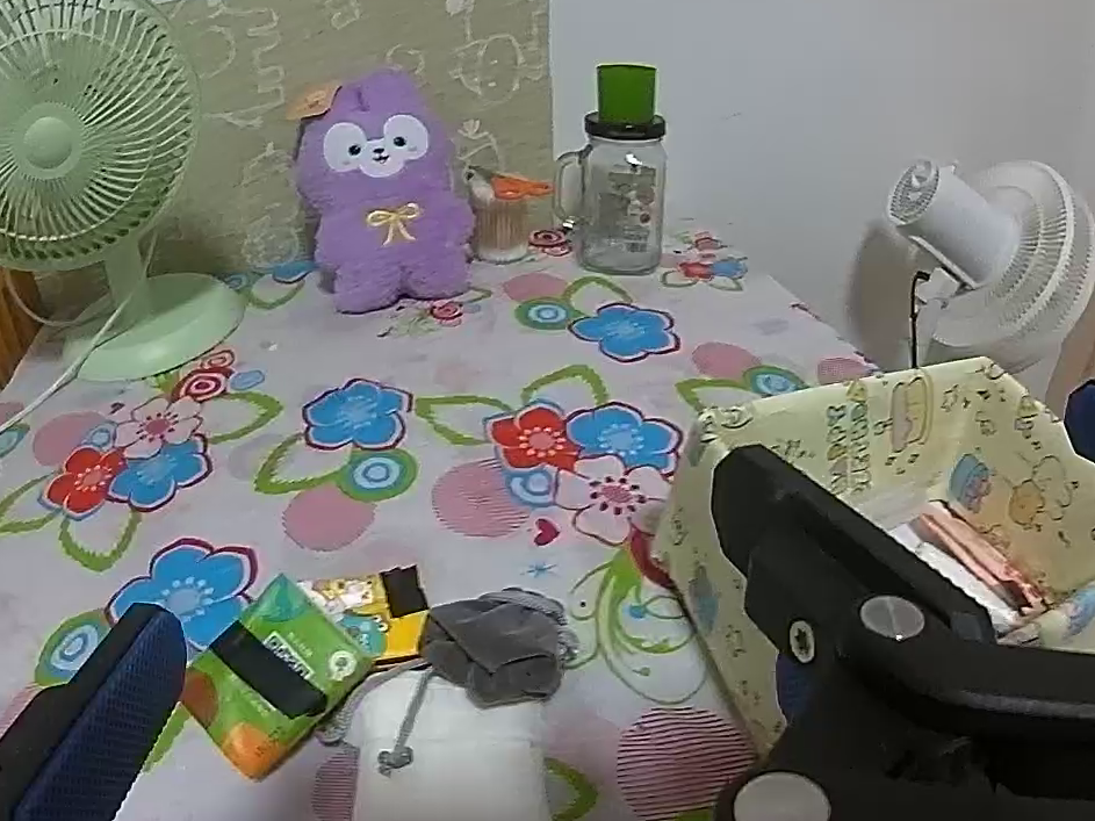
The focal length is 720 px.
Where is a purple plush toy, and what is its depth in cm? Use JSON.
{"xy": [386, 188], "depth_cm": 57.4}
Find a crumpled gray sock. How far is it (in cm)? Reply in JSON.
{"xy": [499, 641], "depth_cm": 26.5}
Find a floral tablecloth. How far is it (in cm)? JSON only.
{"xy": [354, 432], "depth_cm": 46.1}
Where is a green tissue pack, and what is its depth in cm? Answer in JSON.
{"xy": [267, 682], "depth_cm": 26.0}
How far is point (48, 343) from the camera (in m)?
0.597
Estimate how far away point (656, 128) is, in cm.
56.9
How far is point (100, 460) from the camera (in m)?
0.446
